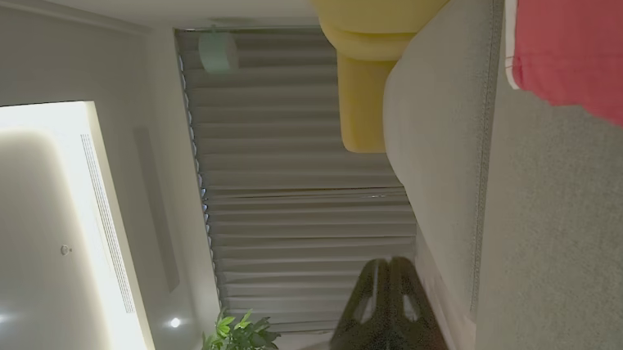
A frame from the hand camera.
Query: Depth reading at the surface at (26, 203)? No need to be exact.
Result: About 2.6 metres
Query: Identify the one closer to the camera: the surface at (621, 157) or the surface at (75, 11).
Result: The surface at (621, 157)
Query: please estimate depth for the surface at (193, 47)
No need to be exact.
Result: About 3.9 metres
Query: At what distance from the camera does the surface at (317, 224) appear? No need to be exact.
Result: About 4.0 metres
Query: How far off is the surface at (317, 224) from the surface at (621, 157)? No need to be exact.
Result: About 3.9 metres
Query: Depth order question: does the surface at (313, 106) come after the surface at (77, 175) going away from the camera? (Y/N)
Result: Y
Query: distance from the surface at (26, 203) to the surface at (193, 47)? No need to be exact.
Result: About 1.9 metres
